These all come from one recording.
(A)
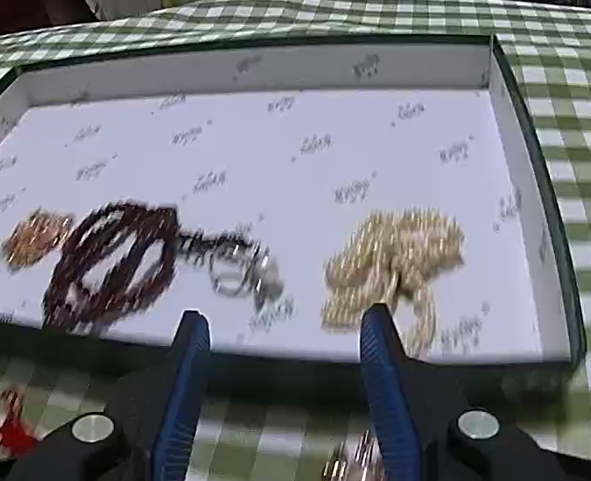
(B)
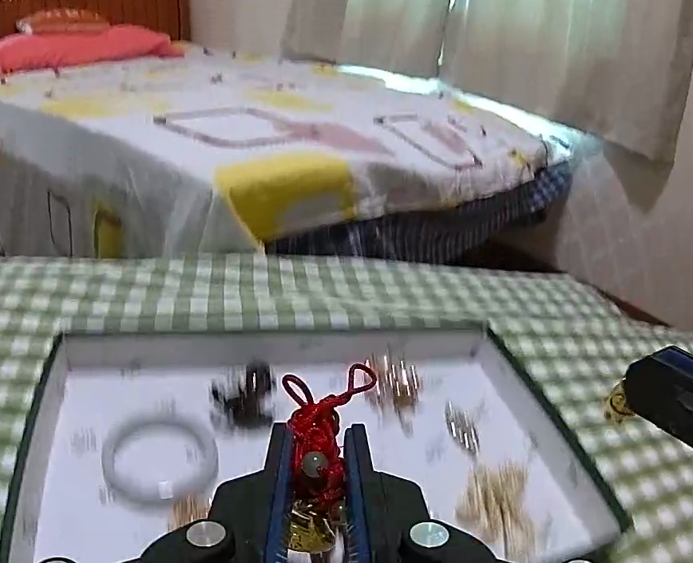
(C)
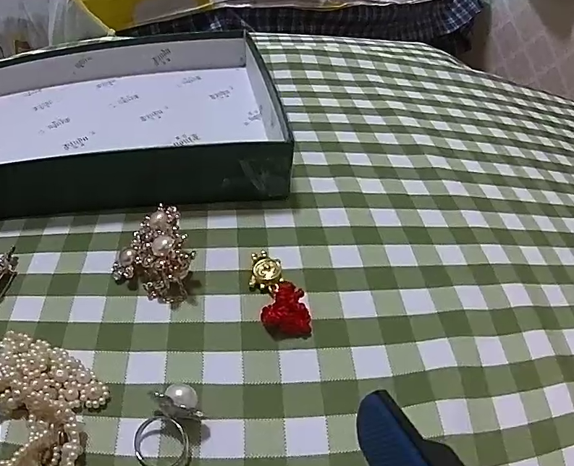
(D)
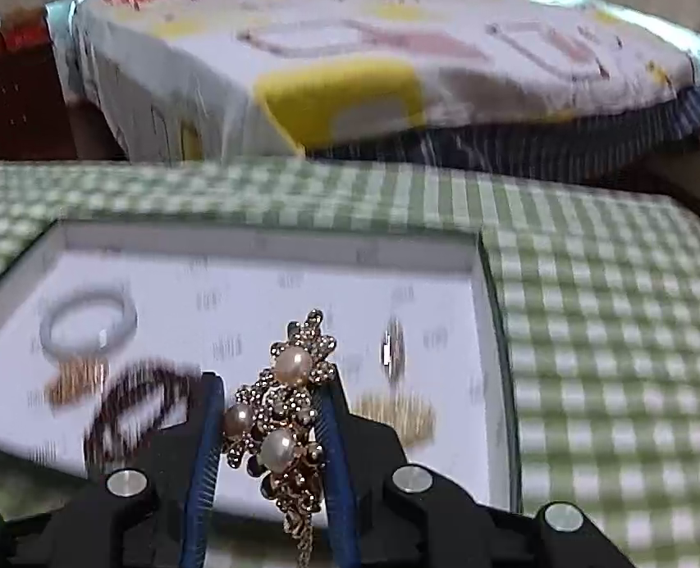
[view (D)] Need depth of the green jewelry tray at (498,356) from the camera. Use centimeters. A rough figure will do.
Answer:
26 cm
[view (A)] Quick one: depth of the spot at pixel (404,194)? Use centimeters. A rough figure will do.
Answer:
25 cm
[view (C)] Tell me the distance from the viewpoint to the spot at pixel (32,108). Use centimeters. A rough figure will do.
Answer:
32 cm
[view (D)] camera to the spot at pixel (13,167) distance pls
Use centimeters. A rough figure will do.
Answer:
58 cm
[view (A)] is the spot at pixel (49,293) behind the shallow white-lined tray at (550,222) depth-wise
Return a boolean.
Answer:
True
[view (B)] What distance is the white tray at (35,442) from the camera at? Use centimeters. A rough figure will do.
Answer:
22 cm
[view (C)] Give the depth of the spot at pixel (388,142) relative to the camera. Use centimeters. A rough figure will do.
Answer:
30 cm
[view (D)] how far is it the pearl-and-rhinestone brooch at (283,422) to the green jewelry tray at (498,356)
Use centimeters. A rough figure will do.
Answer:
17 cm
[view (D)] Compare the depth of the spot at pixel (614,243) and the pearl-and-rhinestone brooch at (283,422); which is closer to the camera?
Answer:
The pearl-and-rhinestone brooch at (283,422)
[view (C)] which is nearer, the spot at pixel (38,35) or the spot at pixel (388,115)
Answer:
The spot at pixel (388,115)
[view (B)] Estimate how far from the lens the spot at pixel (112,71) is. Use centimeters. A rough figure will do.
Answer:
139 cm
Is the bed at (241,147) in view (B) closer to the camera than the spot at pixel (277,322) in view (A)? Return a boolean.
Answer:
False
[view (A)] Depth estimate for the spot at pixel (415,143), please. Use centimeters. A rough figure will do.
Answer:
27 cm
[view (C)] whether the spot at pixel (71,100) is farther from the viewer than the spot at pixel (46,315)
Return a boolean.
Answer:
True
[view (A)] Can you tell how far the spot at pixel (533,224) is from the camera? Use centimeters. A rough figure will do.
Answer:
21 cm
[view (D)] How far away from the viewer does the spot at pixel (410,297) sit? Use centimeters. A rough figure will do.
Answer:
34 cm
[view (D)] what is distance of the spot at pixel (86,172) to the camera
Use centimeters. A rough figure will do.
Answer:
50 cm
